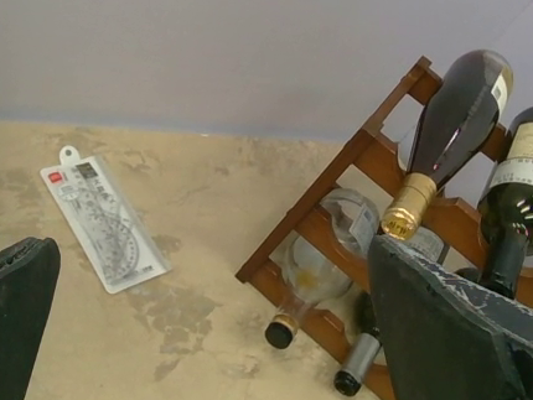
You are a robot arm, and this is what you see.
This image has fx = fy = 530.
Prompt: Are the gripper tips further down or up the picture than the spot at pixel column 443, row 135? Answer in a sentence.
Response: The gripper tips are further down in the picture.

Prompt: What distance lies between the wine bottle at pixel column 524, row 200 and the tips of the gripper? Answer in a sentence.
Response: The straight-line distance between the gripper tips and the wine bottle at pixel column 524, row 200 is 429 mm.

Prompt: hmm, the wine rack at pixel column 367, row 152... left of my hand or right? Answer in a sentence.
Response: Relative to my fingers, the wine rack is on my right.

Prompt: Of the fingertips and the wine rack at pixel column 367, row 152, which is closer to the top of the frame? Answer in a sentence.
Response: The wine rack at pixel column 367, row 152 is nearer the top of the frame than the fingertips.

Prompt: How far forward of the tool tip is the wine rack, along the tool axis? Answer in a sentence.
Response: The forward distance from the fingertips along the gripper's pointing direction to the wine rack is 252 mm.

